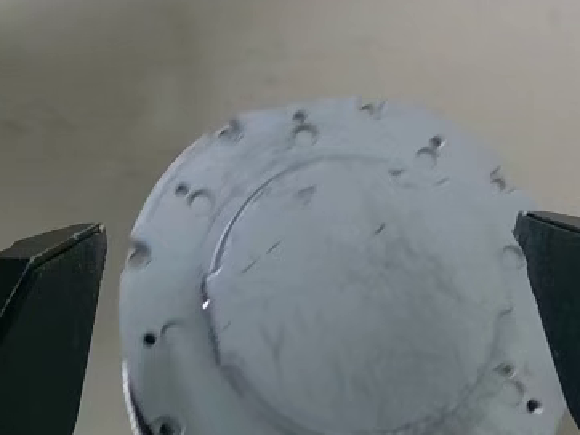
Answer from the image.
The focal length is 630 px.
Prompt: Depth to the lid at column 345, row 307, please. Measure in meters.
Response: 0.120 m

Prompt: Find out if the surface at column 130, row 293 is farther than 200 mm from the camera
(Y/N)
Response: N

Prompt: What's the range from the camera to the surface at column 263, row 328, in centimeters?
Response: 11.8 cm

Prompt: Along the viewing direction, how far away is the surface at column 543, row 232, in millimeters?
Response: 99 mm

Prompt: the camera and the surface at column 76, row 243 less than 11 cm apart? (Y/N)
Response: Y

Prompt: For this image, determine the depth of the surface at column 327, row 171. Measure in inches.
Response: 5.2 in

